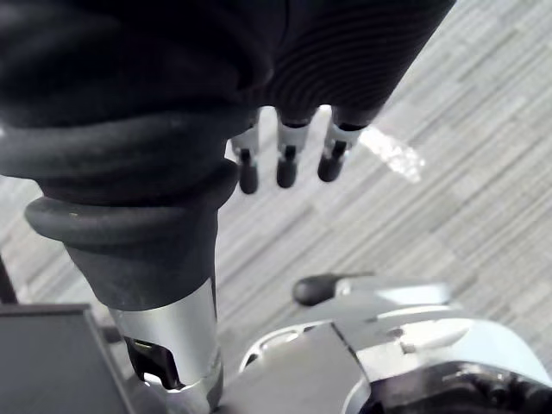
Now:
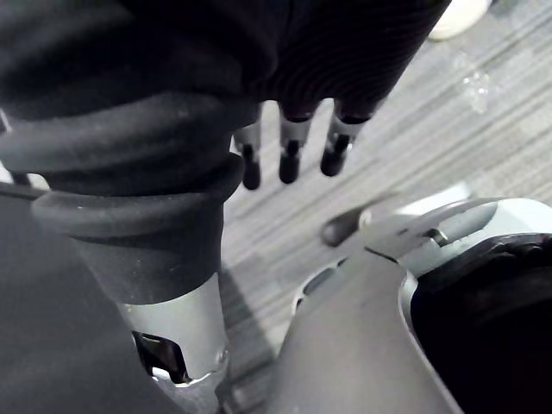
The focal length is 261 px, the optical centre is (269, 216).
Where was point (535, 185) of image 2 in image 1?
[476, 245]
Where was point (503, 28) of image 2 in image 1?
[420, 110]
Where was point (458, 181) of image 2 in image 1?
[406, 246]
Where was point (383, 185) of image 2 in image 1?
[339, 254]
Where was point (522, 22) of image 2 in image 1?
[436, 103]
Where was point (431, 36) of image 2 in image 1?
hidden
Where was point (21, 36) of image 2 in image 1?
on the gripper
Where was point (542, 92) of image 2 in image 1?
[464, 160]
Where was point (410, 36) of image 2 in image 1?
on the gripper
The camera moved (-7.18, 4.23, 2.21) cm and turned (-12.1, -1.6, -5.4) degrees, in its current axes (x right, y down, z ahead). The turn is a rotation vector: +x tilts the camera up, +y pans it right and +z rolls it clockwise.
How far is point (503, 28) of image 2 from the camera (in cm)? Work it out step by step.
In image 1: (420, 110)
Lens distortion: too large to triangulate
Depth ≈ 47.9 cm
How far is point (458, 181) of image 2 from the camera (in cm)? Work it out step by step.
In image 1: (406, 246)
Lens distortion: small
With the camera's turn undone = (406, 246) rotated by (12.1, 1.6, 5.4) degrees = (414, 204)
Disparity in x = 414 - 458 = -44 px
Pixels from centre = 414 - 269 = 145 px
Depth = (focal length × move right - pixels from centre × move ahead) / disparity = (261 × (-7.18) - 145 × 2.21) / (-44) = (-1873.98 - 320.45) / (-44) = -2194.43 / (-44) = 49.9 cm
